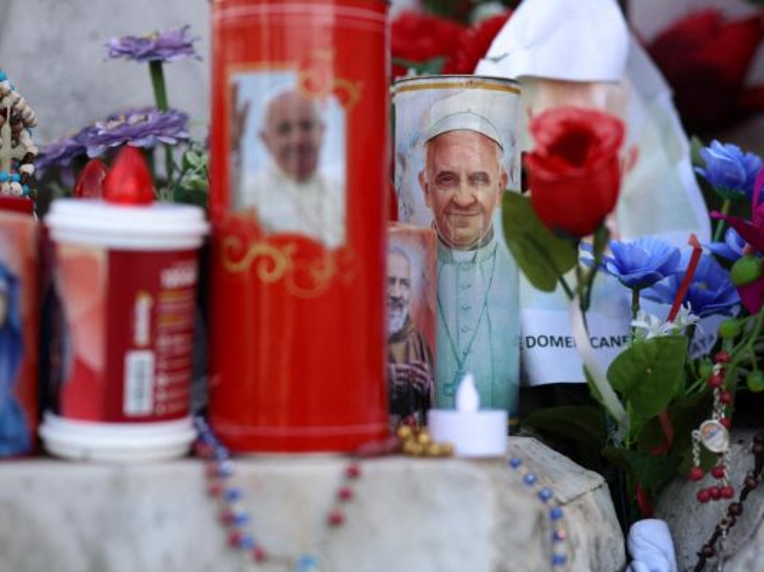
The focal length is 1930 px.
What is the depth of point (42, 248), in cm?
90.5
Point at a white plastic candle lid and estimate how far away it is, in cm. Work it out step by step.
Position in the image: (126, 225)
Endpoints: (43, 220), (208, 230)
Size in the image = √((208 − 43)² + (230 − 220)²) = 165 px
Physical size ≈ 7.4 cm
Depth = focal length × physical size / size in the image = 1930 × 7.4 / 165 = 86.6 cm
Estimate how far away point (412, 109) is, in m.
1.07
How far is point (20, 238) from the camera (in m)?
0.89
